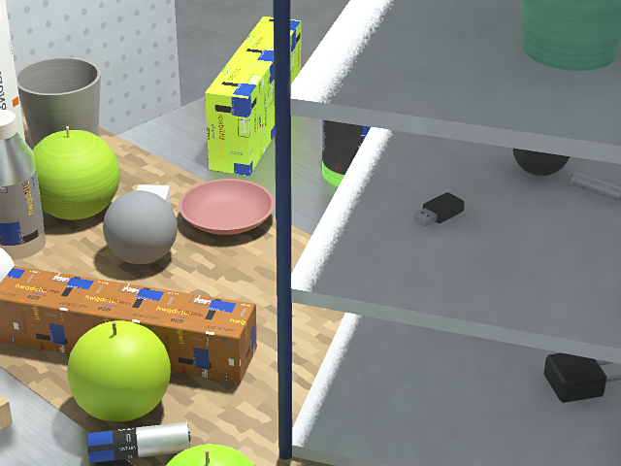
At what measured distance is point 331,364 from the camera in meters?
0.919

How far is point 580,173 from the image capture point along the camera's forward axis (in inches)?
35.13

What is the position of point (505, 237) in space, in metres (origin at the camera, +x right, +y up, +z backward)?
(0.133, -0.003, -0.821)

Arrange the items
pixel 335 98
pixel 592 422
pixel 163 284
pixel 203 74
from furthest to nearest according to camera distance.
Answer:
pixel 203 74 > pixel 163 284 > pixel 592 422 > pixel 335 98

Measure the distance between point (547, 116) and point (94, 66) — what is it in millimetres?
593

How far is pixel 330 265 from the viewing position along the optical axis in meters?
0.792

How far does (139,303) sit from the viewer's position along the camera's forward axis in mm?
927

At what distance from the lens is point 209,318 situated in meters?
0.911

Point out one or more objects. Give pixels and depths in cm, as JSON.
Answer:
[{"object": "USB stick", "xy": [440, 209], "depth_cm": 83.2}, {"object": "cup", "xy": [59, 106], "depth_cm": 111.3}]

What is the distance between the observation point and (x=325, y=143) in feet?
3.765

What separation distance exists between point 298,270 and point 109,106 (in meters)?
0.924

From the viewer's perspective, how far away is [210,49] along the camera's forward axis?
3.167 meters

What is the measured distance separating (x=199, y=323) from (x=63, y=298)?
112 millimetres

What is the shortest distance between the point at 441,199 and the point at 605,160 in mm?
198

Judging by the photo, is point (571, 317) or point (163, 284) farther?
point (163, 284)

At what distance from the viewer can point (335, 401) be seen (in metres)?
0.884

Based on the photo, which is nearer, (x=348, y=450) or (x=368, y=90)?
(x=368, y=90)

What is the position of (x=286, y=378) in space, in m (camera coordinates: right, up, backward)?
(-0.016, -0.097, -0.808)
